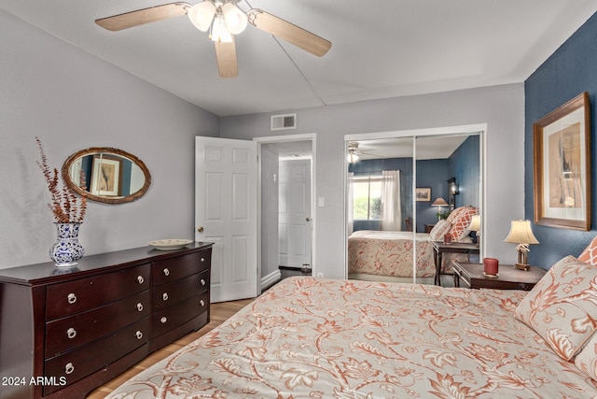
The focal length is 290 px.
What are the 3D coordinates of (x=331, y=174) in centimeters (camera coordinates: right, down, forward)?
(43, -32, 375)

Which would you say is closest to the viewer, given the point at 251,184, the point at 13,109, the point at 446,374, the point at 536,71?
the point at 446,374

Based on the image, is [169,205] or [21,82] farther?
[169,205]

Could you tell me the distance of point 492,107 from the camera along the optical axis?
3.14 meters

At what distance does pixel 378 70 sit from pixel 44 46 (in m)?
2.73

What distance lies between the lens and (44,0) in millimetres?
1841

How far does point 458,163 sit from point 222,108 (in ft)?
9.96

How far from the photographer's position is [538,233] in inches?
106

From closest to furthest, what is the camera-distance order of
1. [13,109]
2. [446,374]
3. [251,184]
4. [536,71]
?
1. [446,374]
2. [13,109]
3. [536,71]
4. [251,184]

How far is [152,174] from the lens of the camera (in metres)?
3.15

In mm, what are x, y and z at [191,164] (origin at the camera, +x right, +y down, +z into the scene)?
(-1380, -446, 3777)

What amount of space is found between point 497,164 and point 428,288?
2.00 meters

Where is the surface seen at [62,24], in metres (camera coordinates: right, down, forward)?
(-1.69, -1.25, 2.10)

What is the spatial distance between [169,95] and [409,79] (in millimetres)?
2657

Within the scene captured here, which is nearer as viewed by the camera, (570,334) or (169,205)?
(570,334)

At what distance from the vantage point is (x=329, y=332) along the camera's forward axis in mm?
1273

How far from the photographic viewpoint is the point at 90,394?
199 centimetres

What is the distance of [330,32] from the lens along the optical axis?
7.20ft

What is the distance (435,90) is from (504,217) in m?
1.56

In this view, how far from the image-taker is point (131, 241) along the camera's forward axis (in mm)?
2875

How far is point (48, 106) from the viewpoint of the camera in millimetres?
2197

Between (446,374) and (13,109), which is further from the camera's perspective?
(13,109)

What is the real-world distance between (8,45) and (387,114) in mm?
3406
